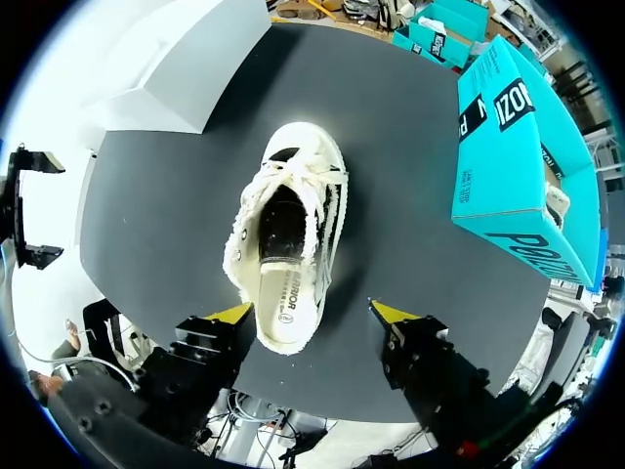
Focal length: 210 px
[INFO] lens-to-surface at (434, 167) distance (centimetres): 24
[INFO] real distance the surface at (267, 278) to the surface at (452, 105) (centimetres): 39
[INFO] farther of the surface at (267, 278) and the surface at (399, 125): surface at (399, 125)
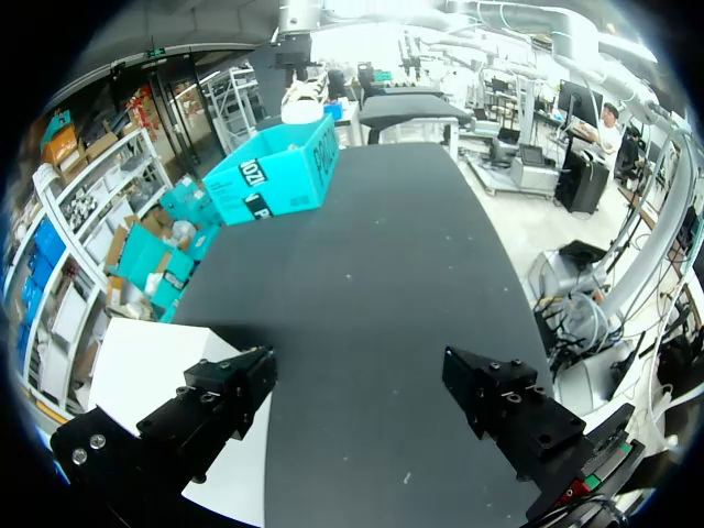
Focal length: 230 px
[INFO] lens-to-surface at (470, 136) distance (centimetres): 252
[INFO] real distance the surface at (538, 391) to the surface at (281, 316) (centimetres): 35
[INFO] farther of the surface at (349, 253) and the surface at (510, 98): surface at (510, 98)
